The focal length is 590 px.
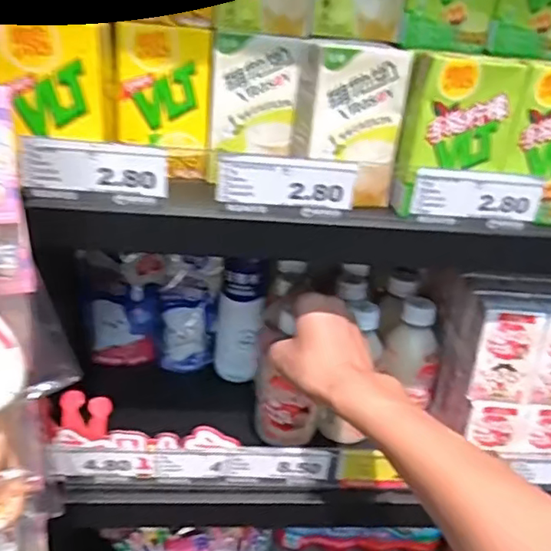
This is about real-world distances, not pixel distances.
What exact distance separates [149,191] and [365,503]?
0.329 metres

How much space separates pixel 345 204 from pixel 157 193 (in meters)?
0.126

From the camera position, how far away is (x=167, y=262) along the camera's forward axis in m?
0.629

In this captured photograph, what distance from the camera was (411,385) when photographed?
55.5 centimetres

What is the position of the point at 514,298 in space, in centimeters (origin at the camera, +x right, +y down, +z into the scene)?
(19.6, 1.9, 48.0)

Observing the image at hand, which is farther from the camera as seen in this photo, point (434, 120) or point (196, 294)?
point (196, 294)

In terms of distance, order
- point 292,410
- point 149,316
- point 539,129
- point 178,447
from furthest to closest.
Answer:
point 149,316
point 292,410
point 178,447
point 539,129

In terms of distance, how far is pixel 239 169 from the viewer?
381 millimetres

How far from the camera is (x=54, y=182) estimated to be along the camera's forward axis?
37.6cm

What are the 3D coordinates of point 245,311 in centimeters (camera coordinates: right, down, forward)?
(-3.2, 3.8, 61.6)

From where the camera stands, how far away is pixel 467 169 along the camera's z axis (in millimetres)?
398

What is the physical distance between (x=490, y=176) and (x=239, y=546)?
0.475 m

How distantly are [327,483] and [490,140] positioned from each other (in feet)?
1.025

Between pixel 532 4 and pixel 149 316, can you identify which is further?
pixel 149 316

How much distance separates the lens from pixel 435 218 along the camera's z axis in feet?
1.336

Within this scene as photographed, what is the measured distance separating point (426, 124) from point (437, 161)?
0.027m

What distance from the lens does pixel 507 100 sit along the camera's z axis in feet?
1.245

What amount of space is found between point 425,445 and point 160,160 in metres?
0.245

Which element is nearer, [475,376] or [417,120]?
[417,120]

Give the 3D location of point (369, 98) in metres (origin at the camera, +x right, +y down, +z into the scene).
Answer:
(0.063, -0.119, 0.393)

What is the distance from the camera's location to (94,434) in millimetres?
461

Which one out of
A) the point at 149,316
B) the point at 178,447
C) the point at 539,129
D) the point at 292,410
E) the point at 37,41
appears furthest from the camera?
the point at 149,316

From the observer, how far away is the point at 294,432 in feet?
1.843
